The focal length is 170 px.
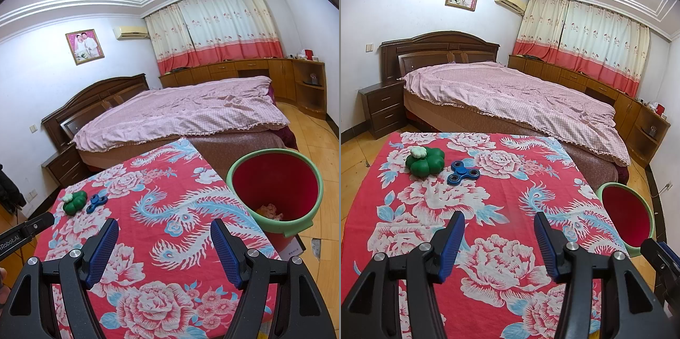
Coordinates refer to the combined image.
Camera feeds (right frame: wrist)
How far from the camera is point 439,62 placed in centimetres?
161.1

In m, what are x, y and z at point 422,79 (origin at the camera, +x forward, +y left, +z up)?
(1.221, 0.807, 0.857)

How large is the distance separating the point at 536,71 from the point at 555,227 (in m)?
3.27

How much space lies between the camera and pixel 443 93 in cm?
107.5

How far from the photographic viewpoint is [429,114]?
1178 millimetres

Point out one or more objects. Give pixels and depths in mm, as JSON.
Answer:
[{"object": "pink-covered bed", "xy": [508, 102], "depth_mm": 960}, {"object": "green clover-shaped toy", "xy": [425, 162], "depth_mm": 318}, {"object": "red floral cloth", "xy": [476, 209], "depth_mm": 291}, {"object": "blue fidget spinner", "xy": [463, 175], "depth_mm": 341}]

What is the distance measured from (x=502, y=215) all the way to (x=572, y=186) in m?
0.20

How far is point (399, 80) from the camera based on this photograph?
121.3 centimetres

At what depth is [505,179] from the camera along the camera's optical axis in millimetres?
366

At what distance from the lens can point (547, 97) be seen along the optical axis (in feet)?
4.20

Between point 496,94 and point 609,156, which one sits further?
point 496,94

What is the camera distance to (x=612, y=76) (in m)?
2.33

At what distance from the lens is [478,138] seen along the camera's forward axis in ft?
1.57

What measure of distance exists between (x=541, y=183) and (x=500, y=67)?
2.47 meters

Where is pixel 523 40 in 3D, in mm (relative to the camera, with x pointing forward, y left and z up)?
(2681, -311, 2703)

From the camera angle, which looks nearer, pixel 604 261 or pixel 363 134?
pixel 604 261

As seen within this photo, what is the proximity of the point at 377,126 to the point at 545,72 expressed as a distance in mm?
2898

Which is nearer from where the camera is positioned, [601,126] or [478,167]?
[478,167]
